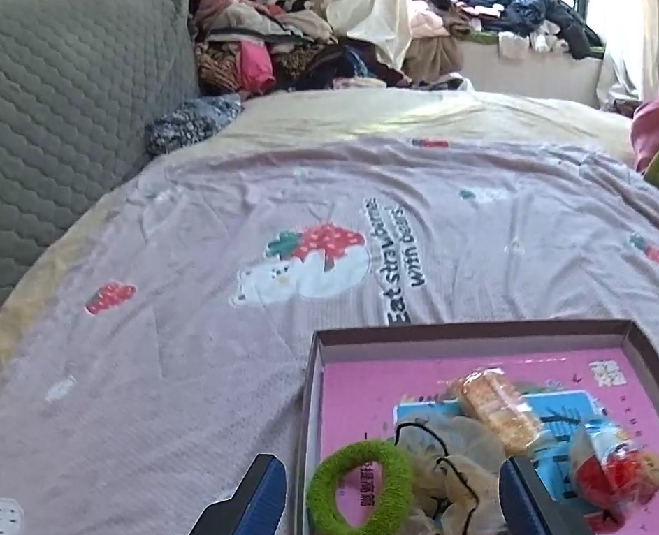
**Question:** whats closer to the camera the biscuit pack at x=495, y=407 or the shallow pink tray at x=474, y=330
Answer in a sentence.
**Answer:** That's the biscuit pack.

**Question:** Please tell me the depth of the surface at x=397, y=13 as seen from the camera. Tell me briefly.
**Answer:** Around 2.040 meters.

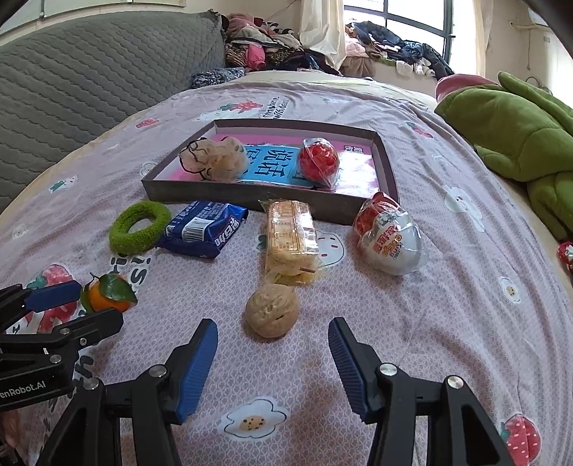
**Question:** whats closer to the camera the walnut at x=272, y=310 or the shallow grey box at x=237, y=193
Answer in a sentence.
**Answer:** That's the walnut.

**Question:** Please tell me the depth of the blue snack pack at x=203, y=229 as seen from the camera. Tell me briefly.
**Answer:** Around 0.187 meters.

